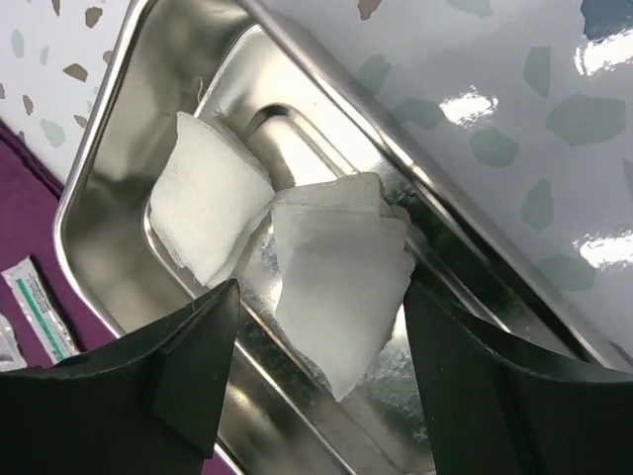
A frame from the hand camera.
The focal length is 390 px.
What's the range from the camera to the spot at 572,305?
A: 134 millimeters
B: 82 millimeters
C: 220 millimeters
A
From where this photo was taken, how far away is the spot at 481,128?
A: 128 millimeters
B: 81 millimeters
A
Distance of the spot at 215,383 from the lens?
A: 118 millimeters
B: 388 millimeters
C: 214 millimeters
A
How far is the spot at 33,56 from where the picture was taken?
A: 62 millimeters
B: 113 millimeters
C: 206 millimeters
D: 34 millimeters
C
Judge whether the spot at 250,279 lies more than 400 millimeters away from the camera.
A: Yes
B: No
B
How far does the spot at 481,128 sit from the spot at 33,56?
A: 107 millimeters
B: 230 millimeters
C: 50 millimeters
B
